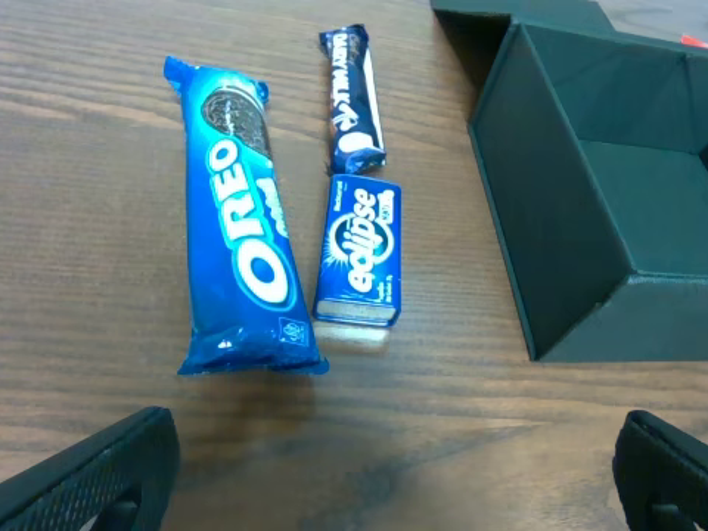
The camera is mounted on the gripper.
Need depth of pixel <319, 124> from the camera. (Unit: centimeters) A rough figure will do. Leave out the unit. 31
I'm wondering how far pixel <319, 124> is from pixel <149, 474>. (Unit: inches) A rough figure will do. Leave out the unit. 10
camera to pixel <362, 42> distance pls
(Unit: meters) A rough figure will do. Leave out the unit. 0.33
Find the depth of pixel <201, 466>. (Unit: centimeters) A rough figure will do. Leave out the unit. 19
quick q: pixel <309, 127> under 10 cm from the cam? nope
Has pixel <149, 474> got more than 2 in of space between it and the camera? yep
